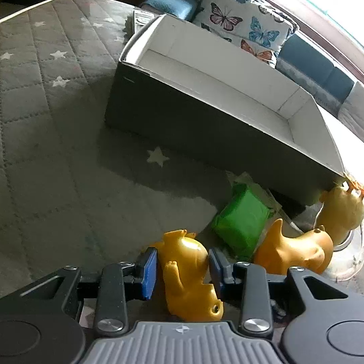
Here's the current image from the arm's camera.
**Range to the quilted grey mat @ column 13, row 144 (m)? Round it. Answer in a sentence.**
Measured from the camera, the quilted grey mat @ column 13, row 144 is 0.18 m away.

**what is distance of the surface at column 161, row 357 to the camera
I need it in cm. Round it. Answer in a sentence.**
The camera sees the surface at column 161, row 357 at a depth of 5 cm.

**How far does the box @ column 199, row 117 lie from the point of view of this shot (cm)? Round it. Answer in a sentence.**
Relative to the camera, the box @ column 199, row 117 sits at a depth of 22 cm.

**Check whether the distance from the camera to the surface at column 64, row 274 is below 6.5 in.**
Yes.

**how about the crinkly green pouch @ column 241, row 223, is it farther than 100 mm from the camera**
Yes.

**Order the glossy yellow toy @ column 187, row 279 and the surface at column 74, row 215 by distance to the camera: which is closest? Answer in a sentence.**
When the glossy yellow toy @ column 187, row 279 and the surface at column 74, row 215 are compared by distance to the camera, the closer is the glossy yellow toy @ column 187, row 279.

